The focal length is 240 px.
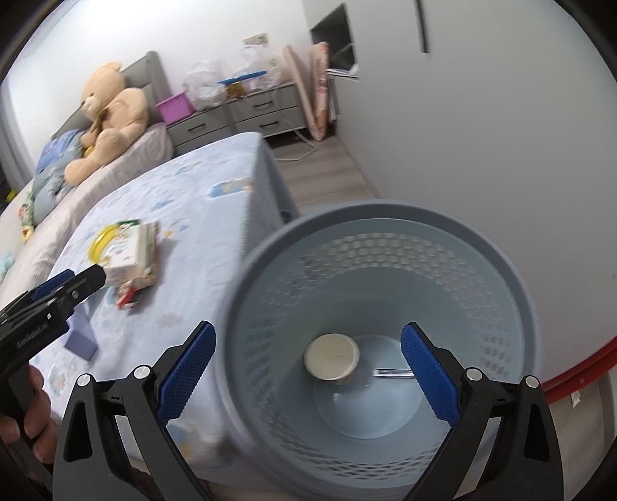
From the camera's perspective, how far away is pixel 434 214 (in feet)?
0.689

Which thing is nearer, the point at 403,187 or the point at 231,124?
the point at 403,187

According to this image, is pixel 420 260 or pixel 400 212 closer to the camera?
pixel 400 212

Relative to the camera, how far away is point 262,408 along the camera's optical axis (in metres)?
0.161

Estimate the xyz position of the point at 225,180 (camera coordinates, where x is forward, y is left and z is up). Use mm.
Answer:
(375, 144, 135)

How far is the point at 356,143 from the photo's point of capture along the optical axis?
106.6 cm

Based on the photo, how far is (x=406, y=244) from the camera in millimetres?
251

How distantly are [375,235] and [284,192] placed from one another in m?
0.450

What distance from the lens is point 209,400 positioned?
146 millimetres

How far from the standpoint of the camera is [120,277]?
0.689 ft

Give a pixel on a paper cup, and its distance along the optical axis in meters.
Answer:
(332, 357), 0.314 meters

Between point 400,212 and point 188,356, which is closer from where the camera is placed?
point 188,356

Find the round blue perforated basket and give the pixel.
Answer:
(513, 278)

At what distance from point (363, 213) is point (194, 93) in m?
1.510

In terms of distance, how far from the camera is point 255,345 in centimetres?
20.5

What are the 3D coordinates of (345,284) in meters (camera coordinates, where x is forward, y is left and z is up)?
(0.300, -0.047, -0.034)

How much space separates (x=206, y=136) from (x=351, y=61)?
1.049m

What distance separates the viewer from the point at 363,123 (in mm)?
864

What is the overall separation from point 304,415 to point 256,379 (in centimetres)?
14.0
